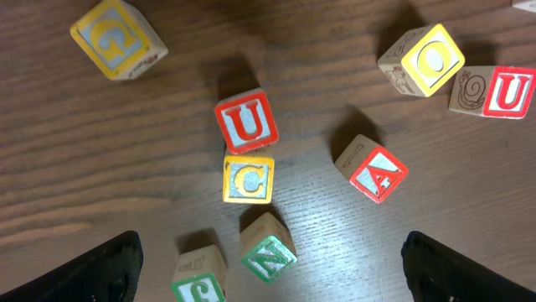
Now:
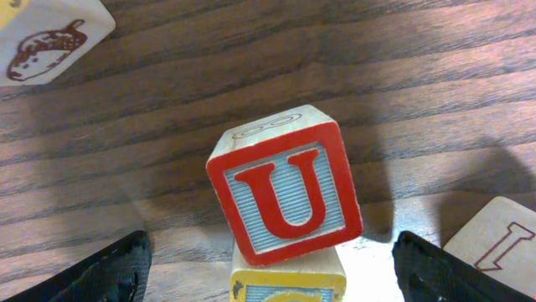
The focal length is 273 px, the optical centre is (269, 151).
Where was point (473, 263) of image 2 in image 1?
[342, 165]
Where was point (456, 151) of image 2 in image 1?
[335, 112]
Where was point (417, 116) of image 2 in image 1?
[314, 94]
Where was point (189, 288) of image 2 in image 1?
[201, 188]
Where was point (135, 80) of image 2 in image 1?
[176, 77]
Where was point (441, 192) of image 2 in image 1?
[330, 133]
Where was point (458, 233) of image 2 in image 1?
[340, 155]
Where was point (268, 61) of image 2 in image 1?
[240, 68]
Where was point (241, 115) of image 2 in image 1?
[228, 94]
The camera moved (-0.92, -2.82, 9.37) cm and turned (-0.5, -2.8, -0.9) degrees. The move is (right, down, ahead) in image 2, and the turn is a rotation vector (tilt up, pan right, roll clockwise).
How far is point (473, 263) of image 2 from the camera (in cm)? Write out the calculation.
Match in image 1: (342, 165)
Lens distortion: small
Without the rotation = (342, 165) rotated by (0.5, 2.8, 0.9) degrees = (356, 164)
Shift in x = 356 − 473 = -117 px
Pixels from centre = 356 − 269 = 87 px
Depth = (focal length × move right − pixels from centre × move ahead) / shift = (273 × (-0.92) − 87 × 9.37) / (-117) = (-251.16 − 815.19) / (-117) = -1066.35 / (-117) = 9.1 cm
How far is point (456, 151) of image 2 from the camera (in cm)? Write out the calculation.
Match in image 1: (335, 112)
Lens distortion: small
Without the rotation = (335, 112) rotated by (0.5, 2.8, 0.9) degrees = (350, 110)
Shift in x = 350 − 456 = -106 px
Pixels from centre = 350 − 269 = 81 px
Depth = (focal length × move right − pixels from centre × move ahead) / shift = (273 × (-0.92) − 81 × 9.37) / (-106) = (-251.16 − 758.97) / (-106) = -1010.13 / (-106) = 9.5 cm
